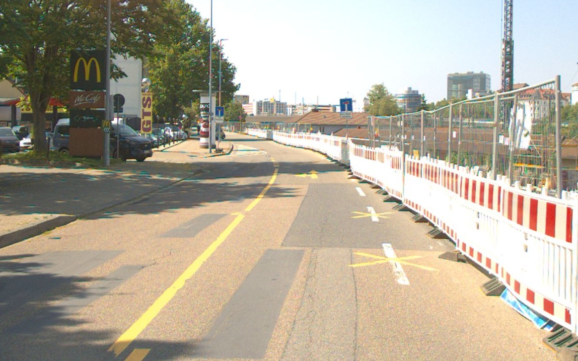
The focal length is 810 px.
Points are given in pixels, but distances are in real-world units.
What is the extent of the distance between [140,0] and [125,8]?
14.6ft

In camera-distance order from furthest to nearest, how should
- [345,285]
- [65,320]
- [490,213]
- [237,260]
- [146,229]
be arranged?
[146,229] > [237,260] > [490,213] > [345,285] > [65,320]

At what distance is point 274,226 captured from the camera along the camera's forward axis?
13.3m

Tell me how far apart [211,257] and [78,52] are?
2341 cm

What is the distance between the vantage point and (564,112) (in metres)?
7.12

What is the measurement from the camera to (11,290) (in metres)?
8.17

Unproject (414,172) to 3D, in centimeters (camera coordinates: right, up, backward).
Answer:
(240, 14, -1572)

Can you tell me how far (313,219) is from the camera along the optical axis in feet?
46.9

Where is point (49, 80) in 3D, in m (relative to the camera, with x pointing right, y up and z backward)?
(-10.28, 4.09, -34.44)

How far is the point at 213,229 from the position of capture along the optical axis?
13090mm

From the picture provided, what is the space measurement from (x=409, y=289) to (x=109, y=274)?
128 inches

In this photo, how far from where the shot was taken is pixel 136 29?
114 feet

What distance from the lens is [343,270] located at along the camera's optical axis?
29.6ft

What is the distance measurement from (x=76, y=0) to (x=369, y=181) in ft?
49.3

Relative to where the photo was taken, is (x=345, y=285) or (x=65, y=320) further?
(x=345, y=285)

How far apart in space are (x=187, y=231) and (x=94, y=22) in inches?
862

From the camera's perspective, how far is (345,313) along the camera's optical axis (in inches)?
274

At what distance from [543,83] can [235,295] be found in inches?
137

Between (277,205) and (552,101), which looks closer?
(552,101)

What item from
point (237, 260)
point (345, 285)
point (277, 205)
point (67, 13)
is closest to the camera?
point (345, 285)

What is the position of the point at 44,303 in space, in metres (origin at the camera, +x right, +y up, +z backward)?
(-2.23, -1.06, -7.41)

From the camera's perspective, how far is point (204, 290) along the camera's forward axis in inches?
314

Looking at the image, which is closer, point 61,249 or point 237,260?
point 237,260
